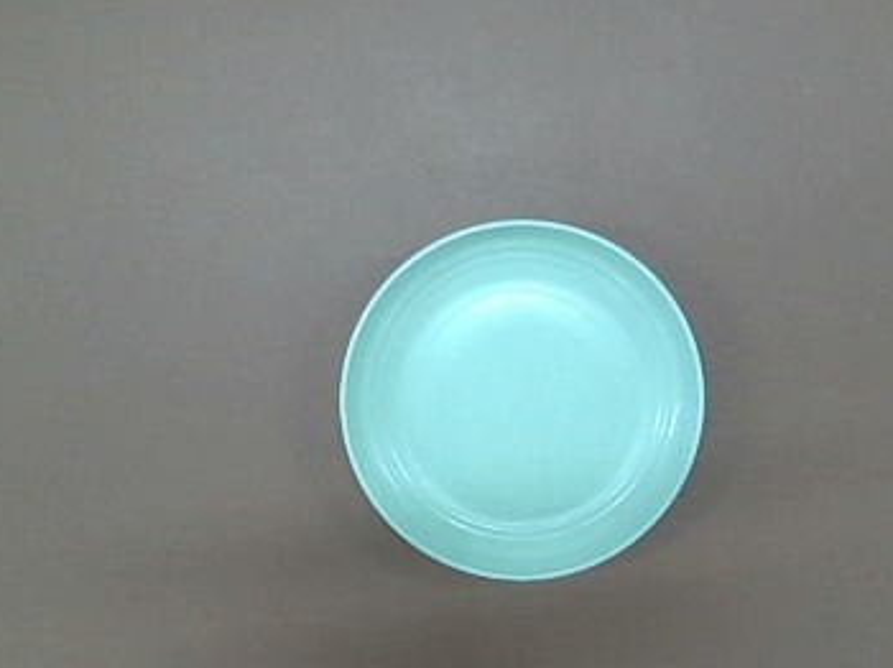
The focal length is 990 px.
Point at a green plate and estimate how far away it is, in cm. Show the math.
Pixel: (519, 376)
Edge pixels: (343, 399), (702, 399)
Size in the image = 702 - 343 = 359 px
Real size ≈ 19.5 cm
Distance from the camera = focal length * real size / size in the image = 990 * 19.5 / 359 = 53.8 cm
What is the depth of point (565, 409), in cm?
55.8
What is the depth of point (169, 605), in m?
0.574
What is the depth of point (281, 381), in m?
0.558
